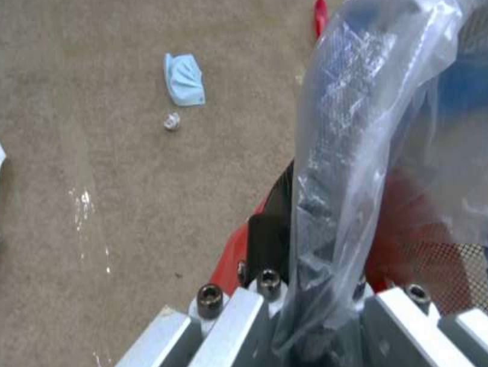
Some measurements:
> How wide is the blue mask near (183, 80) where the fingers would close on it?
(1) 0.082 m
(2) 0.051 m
1
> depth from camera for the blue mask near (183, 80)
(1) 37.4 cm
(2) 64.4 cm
2
